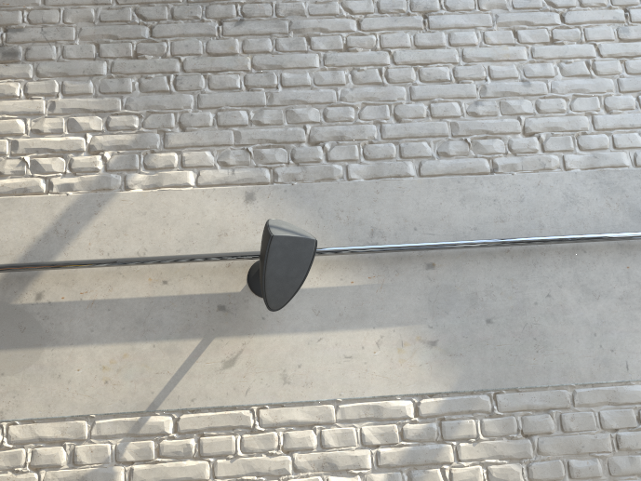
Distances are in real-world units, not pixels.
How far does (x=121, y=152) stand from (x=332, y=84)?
829 millimetres

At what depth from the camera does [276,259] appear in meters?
2.60

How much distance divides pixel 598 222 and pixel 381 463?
1178 millimetres

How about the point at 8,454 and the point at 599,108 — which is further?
the point at 599,108

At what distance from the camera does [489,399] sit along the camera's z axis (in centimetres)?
282

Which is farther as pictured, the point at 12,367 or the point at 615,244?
the point at 615,244

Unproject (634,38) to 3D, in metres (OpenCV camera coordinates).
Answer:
(1.24, -0.80, 3.26)

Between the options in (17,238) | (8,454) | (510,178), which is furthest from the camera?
(510,178)

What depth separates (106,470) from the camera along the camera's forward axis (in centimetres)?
267

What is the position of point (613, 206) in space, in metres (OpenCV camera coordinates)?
(1.08, -0.13, 3.05)

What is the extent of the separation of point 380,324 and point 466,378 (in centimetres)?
34

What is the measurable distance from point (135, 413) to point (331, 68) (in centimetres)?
145

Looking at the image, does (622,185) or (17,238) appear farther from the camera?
(622,185)

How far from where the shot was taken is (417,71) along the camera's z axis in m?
3.16

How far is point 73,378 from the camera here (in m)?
2.75

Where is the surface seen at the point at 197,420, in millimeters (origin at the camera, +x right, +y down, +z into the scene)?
(-406, 596, 2734)

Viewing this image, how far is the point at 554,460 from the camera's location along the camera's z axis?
2.78 m

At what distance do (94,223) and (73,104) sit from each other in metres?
0.47

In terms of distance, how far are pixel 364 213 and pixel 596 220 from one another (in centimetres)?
85

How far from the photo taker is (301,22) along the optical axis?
3.18m

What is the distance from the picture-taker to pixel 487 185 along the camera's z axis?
3.04 m

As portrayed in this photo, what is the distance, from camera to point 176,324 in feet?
9.25

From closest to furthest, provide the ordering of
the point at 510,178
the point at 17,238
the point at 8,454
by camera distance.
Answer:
the point at 8,454, the point at 17,238, the point at 510,178
